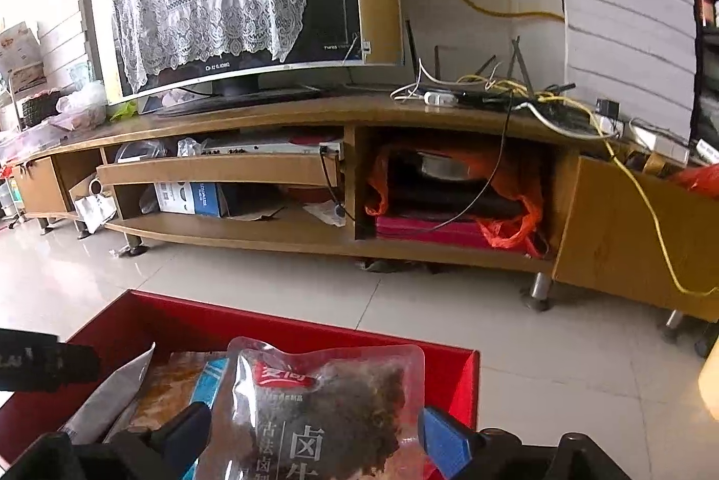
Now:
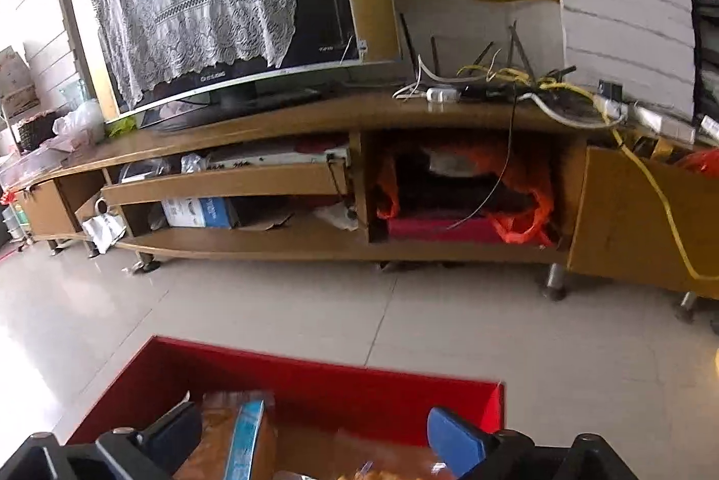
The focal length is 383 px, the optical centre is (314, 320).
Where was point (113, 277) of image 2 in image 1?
[100, 259]
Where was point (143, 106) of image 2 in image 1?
[146, 90]
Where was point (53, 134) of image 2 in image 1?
[56, 112]
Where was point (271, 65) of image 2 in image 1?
[275, 59]
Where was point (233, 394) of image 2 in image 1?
[201, 353]
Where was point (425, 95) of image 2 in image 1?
[422, 98]
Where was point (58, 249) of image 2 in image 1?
[48, 228]
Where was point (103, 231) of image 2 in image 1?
[94, 211]
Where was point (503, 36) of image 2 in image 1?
[505, 50]
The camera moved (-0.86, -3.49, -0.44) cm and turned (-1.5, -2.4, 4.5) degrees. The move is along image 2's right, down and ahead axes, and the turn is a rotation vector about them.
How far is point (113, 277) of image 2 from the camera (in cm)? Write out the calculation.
In image 1: (100, 259)
Lens distortion: too large to triangulate
Depth ≈ 112.2 cm
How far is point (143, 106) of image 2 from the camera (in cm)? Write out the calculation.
In image 1: (146, 90)
Lens distortion: too large to triangulate
Depth ≈ 88.8 cm
